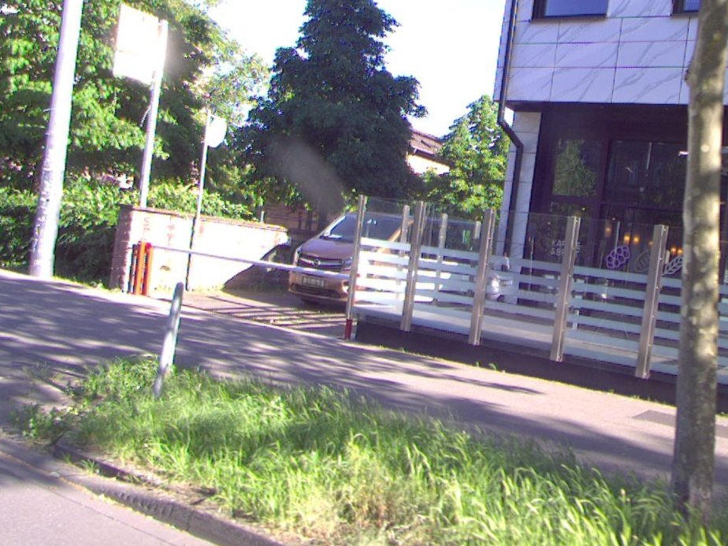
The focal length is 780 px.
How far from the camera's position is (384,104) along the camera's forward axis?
28.5 m

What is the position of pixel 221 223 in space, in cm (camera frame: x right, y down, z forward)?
(-282, -97, 1657)

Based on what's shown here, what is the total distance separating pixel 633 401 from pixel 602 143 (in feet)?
22.6

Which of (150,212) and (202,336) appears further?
(150,212)

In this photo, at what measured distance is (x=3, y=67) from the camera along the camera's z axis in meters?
20.8

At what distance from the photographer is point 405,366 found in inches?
396

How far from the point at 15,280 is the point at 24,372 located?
8729 millimetres

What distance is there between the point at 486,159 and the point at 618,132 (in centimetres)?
2245

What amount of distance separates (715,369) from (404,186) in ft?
84.4

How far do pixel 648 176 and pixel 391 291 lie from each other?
6651 millimetres

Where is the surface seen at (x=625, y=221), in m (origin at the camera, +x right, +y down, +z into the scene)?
(6.46, -1.23, 18.56)

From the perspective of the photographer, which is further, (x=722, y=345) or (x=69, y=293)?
(x=69, y=293)

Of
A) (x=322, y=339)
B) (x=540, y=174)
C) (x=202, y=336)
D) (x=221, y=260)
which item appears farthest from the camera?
(x=540, y=174)

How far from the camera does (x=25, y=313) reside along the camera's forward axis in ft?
37.6

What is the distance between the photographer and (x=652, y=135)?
45.8ft

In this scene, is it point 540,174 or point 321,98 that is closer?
point 540,174

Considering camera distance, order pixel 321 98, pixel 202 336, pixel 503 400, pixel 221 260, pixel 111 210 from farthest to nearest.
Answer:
pixel 321 98 > pixel 111 210 > pixel 221 260 > pixel 202 336 > pixel 503 400

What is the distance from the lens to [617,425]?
754 centimetres

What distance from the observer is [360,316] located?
11939 mm

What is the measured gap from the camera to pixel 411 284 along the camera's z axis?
36.8ft

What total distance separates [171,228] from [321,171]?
46.3ft

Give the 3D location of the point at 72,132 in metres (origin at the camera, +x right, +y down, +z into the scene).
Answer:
(-6.22, -2.94, 18.26)

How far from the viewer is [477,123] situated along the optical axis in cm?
3769
